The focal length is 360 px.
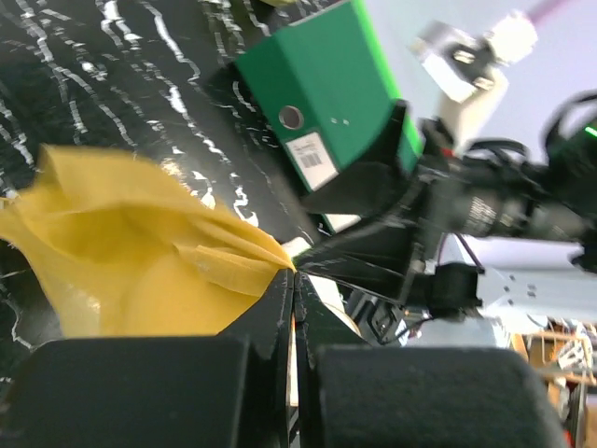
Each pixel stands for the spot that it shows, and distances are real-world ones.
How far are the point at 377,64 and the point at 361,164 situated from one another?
1.360 feet

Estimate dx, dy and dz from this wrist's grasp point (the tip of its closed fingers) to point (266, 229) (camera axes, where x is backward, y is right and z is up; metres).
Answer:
(-0.304, -0.040, 0.017)

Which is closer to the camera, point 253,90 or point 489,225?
point 489,225

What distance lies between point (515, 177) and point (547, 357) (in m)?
3.929

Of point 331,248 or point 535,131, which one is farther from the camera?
point 535,131

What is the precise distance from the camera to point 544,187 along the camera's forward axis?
230 mm

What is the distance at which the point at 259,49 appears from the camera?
0.395 meters

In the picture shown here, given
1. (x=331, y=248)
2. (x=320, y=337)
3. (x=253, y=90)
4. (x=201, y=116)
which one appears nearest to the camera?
(x=320, y=337)

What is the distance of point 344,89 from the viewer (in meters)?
0.484

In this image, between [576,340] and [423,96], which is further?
[576,340]

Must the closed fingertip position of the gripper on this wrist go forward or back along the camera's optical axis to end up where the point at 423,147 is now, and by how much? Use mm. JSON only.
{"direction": "forward", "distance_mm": 83}

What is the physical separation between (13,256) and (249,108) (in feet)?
0.939

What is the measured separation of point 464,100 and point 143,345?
0.225 metres

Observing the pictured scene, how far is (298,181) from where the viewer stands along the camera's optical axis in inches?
19.50

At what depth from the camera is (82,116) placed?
0.318 m

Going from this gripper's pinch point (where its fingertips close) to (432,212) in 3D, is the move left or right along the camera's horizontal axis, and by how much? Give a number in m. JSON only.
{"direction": "right", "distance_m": 0.078}

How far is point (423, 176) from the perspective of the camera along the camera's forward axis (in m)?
0.201

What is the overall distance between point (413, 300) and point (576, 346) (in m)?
3.638

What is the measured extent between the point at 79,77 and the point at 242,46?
0.199 meters

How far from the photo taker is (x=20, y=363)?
0.276 meters

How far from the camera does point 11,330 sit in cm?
27.4

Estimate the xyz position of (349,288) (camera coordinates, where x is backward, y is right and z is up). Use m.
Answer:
(-0.560, 0.076, -0.094)

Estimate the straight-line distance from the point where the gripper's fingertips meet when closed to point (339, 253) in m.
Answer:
0.100

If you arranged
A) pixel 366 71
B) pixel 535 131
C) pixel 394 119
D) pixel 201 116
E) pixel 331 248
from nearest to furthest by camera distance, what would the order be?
pixel 331 248
pixel 394 119
pixel 201 116
pixel 366 71
pixel 535 131

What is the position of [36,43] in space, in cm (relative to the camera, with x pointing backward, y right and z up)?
(-29.8, -21.8, 15.2)

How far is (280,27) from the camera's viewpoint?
0.491 m

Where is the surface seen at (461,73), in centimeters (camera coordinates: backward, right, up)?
(-20.1, 9.0, 8.6)
